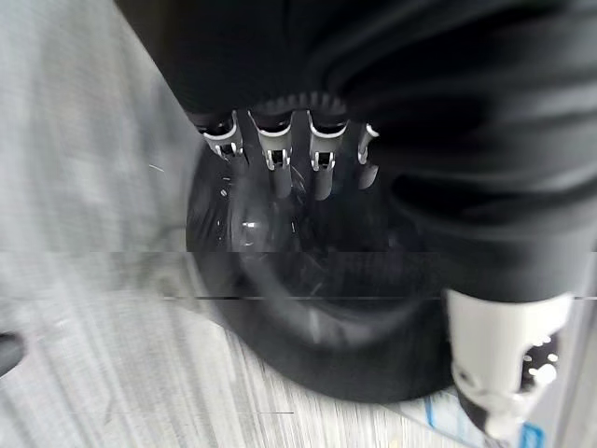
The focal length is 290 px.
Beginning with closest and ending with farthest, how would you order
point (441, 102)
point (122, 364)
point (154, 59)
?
point (441, 102), point (154, 59), point (122, 364)

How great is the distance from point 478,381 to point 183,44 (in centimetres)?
11.5

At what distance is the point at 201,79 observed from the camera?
0.070 meters

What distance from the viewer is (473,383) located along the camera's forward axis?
0.089 m

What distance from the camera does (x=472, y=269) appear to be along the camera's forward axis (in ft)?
0.221

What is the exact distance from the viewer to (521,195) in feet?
0.175

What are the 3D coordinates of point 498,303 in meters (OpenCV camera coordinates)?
(0.044, 0.015, 0.068)

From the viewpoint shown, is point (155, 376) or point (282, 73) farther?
point (155, 376)

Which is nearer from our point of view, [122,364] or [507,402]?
[507,402]

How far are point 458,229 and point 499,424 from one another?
0.251ft

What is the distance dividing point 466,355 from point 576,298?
19.4 cm

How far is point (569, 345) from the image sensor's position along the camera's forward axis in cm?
22.2

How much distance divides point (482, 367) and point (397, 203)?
0.169ft

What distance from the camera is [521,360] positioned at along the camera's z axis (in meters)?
0.073

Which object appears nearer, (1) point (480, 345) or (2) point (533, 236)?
(2) point (533, 236)

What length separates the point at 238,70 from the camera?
65 mm

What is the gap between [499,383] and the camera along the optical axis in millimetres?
81

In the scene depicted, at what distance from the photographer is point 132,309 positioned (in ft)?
1.815

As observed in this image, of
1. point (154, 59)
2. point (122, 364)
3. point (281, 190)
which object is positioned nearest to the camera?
point (154, 59)

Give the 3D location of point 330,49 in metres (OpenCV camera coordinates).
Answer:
(0.004, -0.034, 0.053)

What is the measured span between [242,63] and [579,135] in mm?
62

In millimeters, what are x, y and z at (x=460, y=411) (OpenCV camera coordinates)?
(153, 170, 292)
